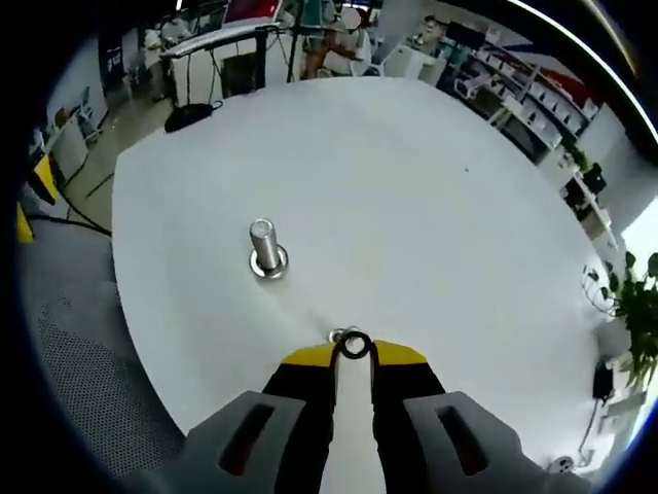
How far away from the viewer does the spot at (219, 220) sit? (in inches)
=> Approximately 9 inches
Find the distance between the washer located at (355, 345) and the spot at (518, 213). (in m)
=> Approximately 0.44 meters
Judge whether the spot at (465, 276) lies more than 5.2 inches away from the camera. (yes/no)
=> Yes
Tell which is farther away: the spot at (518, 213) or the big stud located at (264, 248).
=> The spot at (518, 213)
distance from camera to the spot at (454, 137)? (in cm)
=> Approximately 46 centimeters
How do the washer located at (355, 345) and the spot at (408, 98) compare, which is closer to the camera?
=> The washer located at (355, 345)
